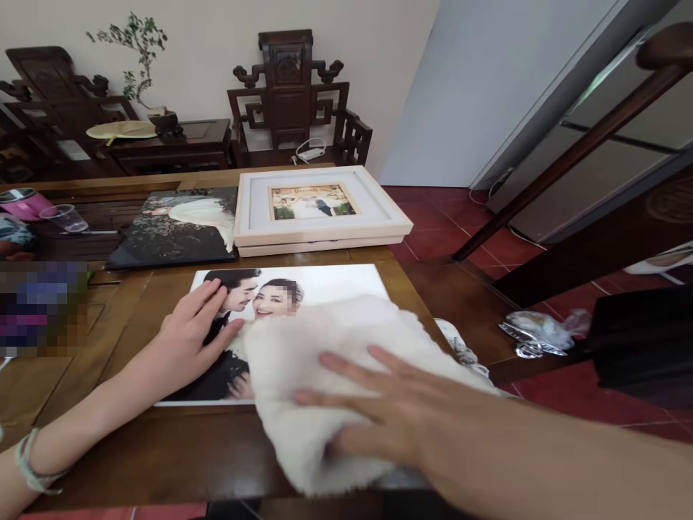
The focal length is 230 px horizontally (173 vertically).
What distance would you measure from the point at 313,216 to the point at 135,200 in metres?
0.567

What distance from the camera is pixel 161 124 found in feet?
2.550

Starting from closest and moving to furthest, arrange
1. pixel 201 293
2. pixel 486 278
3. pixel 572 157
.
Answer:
pixel 201 293 → pixel 572 157 → pixel 486 278

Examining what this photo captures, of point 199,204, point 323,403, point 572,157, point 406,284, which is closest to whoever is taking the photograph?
point 323,403

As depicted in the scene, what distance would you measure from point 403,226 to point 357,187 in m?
0.158

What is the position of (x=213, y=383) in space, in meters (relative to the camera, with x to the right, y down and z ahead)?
(-0.126, 0.158, 0.193)

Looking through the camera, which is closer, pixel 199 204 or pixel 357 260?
pixel 357 260

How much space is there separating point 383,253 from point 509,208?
0.441m

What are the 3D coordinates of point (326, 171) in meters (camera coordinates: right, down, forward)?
(-0.046, -0.248, 0.503)

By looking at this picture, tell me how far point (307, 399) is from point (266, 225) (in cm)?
28.3

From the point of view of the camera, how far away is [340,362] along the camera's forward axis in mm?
210

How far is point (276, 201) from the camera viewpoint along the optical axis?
0.407 m

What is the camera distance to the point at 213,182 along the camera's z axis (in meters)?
0.534

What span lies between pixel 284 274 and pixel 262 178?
0.294 metres

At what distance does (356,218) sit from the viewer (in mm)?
381

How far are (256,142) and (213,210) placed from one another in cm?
110.2

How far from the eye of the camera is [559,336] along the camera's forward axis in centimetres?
65.2

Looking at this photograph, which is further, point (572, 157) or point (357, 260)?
point (572, 157)

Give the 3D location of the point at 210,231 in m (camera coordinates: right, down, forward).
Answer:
(-0.235, -0.067, 0.360)

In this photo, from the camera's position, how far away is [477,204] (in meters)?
2.198

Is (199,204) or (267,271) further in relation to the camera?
(199,204)

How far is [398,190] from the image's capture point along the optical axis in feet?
7.073

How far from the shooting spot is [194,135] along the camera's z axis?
88.6 cm
